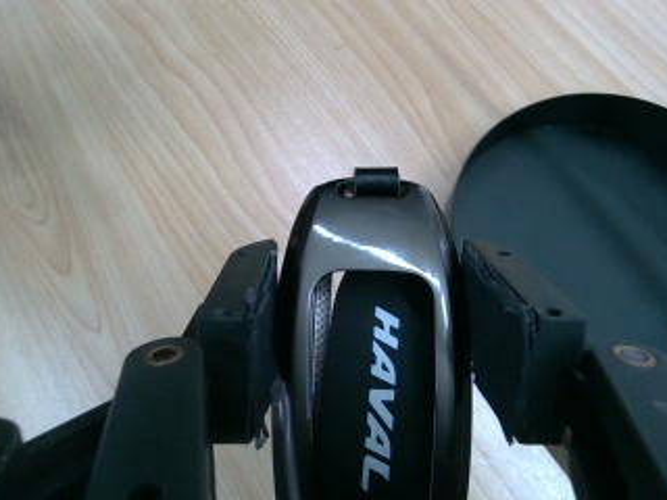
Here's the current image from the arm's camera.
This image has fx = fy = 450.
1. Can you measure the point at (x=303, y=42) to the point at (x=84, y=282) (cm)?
roughly 19.7 cm
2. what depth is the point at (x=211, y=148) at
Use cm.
roughly 27.1 cm
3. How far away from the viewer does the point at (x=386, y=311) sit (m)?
roughly 0.080 m
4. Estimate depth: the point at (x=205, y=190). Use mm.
roughly 263 mm
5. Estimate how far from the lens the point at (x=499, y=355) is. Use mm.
roughly 75 mm
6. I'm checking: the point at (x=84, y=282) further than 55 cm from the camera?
no
